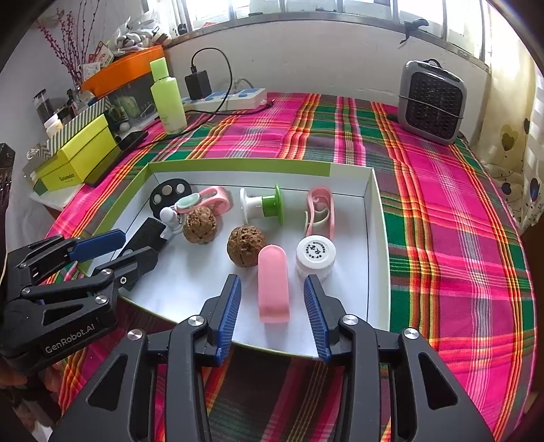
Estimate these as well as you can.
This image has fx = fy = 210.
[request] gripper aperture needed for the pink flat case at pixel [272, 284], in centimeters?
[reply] Somewhere near 1.8cm.
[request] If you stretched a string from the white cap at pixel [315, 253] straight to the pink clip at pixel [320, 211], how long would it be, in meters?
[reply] They're about 0.041m apart.
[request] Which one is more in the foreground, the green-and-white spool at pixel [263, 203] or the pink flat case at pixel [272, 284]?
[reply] The pink flat case is the nearer one.
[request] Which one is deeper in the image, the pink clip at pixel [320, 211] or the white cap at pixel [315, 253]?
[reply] Looks like the pink clip.
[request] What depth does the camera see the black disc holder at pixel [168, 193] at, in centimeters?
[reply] 18.2cm or so.
